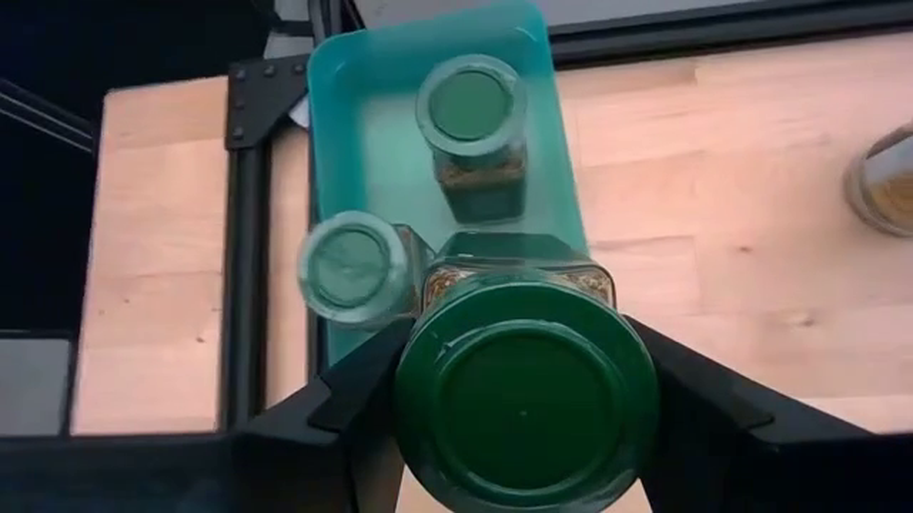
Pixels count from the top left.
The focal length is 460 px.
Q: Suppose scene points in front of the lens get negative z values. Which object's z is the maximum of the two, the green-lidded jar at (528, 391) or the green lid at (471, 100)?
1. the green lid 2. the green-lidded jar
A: 2
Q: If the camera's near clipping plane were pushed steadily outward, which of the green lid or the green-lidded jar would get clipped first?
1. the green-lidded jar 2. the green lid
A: 1
